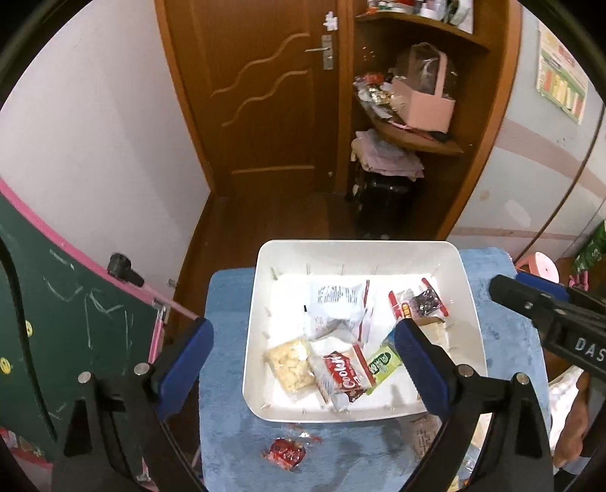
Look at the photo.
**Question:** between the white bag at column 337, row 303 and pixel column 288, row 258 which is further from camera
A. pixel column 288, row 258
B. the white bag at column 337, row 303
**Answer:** A

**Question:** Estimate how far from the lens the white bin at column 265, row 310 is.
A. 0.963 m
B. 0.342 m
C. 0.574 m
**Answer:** B

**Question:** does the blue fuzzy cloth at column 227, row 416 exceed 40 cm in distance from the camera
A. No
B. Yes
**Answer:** A

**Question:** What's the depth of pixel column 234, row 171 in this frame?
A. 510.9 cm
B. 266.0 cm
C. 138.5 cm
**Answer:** C

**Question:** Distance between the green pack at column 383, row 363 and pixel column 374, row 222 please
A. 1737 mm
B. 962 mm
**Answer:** B

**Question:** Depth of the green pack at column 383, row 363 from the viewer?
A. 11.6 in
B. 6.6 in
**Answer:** A

